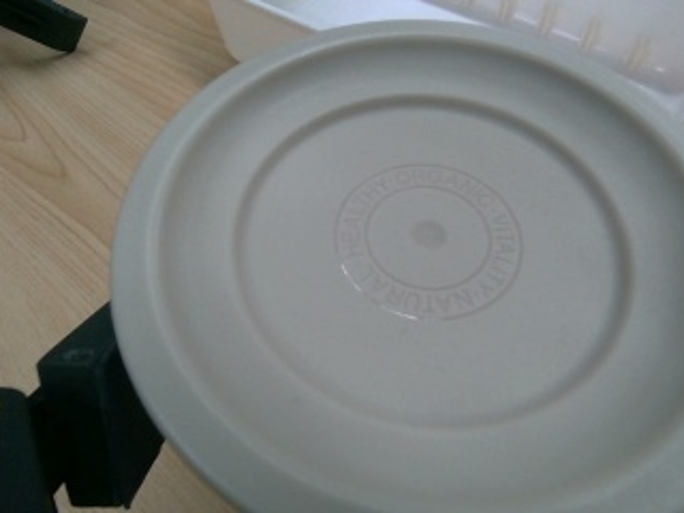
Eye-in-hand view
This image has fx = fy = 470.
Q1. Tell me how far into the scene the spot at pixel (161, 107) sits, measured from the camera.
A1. 9.5 inches

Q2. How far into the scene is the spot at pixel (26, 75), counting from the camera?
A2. 10.5 inches

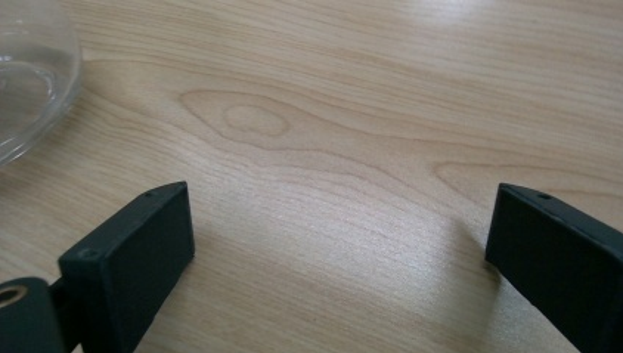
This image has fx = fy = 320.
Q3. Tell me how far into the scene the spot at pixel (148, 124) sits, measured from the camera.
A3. 4.7 inches

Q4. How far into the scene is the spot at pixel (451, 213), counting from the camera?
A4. 4.2 inches

